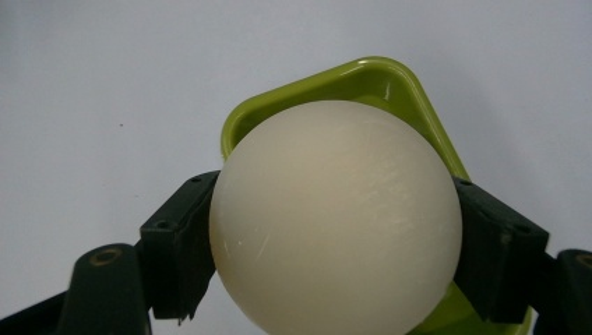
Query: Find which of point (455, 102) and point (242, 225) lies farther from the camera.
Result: point (455, 102)
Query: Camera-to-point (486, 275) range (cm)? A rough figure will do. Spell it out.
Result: seven centimetres
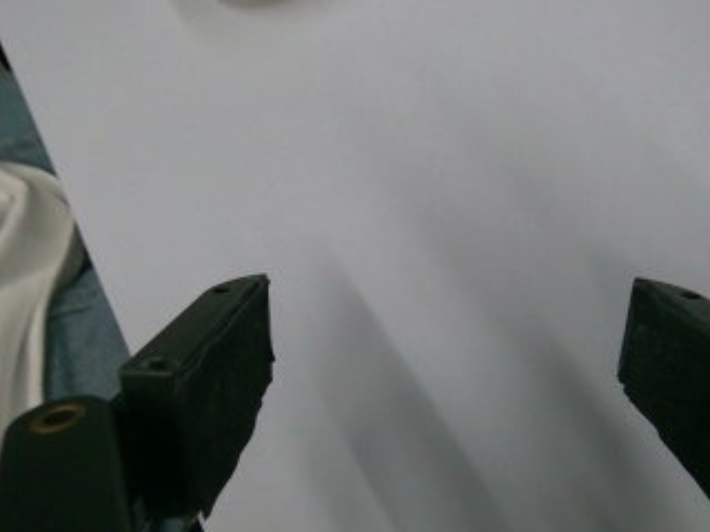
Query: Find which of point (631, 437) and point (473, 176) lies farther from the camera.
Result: point (473, 176)
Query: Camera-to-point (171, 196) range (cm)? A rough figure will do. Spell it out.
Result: sixteen centimetres
